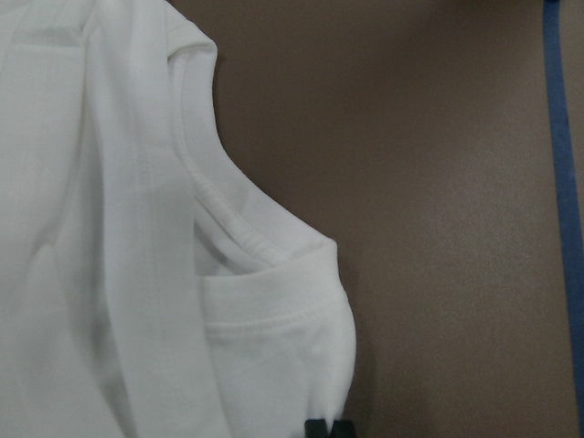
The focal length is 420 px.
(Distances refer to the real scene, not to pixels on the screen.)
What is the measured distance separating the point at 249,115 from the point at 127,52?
7.9 cm

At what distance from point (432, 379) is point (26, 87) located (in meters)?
0.229

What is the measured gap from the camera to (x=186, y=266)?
180 millimetres

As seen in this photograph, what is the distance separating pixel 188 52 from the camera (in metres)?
0.248

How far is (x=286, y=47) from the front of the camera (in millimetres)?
258

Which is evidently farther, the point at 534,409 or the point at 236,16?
the point at 236,16

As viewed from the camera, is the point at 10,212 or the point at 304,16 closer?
the point at 10,212

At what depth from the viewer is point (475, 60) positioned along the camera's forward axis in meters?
0.251

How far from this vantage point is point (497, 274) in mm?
186

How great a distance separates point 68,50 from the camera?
219 millimetres

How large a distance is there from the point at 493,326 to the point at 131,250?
0.153 m

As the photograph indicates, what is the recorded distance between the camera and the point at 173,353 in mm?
165

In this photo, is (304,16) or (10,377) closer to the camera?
(10,377)

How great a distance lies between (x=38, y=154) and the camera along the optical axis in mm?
195

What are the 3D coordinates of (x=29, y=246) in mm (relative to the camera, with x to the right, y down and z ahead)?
(-112, 12, 180)

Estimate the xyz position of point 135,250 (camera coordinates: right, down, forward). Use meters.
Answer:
(-0.065, 0.013, 0.176)

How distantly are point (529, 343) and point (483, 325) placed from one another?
19mm

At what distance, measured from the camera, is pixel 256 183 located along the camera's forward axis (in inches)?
8.28

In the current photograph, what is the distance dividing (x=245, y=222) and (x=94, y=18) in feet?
0.501

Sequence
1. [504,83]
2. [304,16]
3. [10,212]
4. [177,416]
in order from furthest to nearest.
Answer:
[304,16], [504,83], [10,212], [177,416]

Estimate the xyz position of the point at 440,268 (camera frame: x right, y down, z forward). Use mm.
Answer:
(66, 22, 187)

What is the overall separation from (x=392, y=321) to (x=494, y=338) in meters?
0.042

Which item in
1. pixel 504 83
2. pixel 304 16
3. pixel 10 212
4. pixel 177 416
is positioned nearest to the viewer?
pixel 177 416
